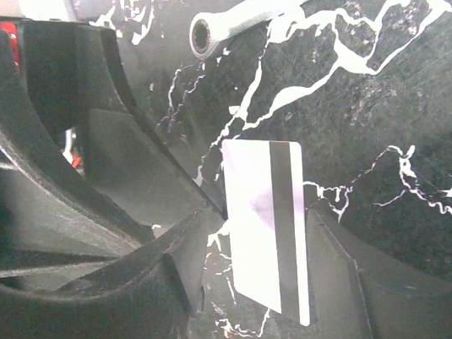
How far do the fingertips need to slide left or right to match up with the wrench, in metres? 0.019 metres left.
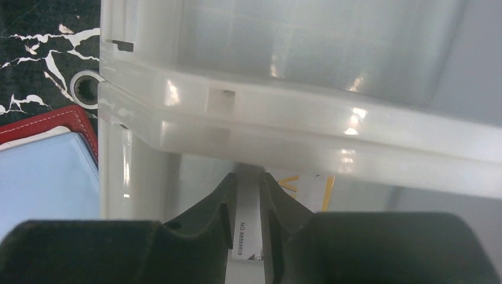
How far do the fingertips need to slide left or right to match up with the white plastic bin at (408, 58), in metres? 0.092 metres right.
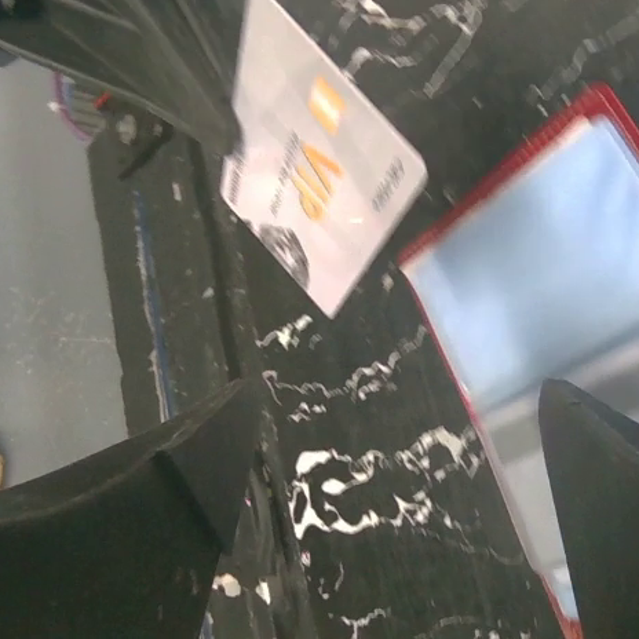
How far do the fingertips need to slide left or right to match up with the whitish card, in metres? 0.017 metres left.
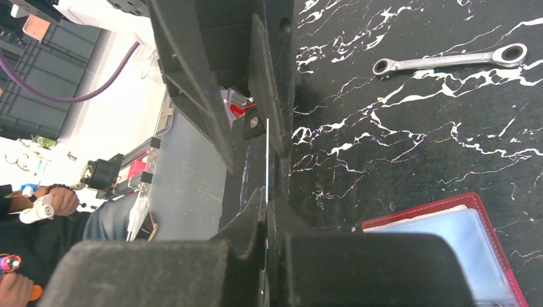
How far do the fingertips need to slide left or right to match up with the small wrench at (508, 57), in metres? 0.205 metres right.
